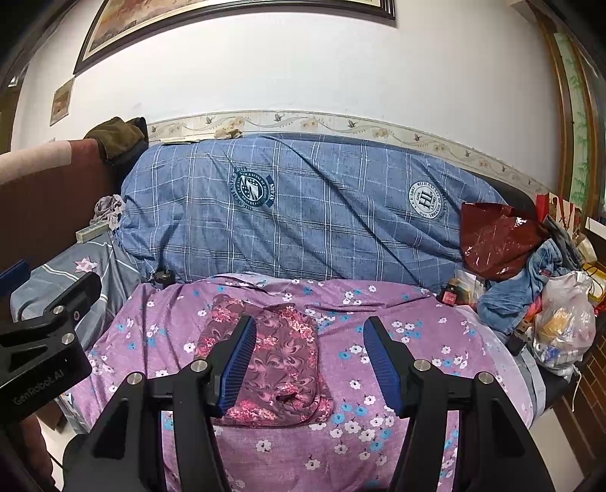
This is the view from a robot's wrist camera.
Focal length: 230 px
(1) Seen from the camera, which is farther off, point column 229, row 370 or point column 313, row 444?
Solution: Point column 313, row 444.
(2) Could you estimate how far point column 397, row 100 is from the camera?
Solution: 77.5 centimeters.
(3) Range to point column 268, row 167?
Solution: 64.4 centimeters.
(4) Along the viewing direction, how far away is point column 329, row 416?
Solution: 31.2 centimeters.
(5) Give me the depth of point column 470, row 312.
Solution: 56.5 centimeters.
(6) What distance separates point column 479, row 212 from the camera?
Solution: 59.0 centimeters.
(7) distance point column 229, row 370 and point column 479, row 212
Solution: 80.0 centimeters.
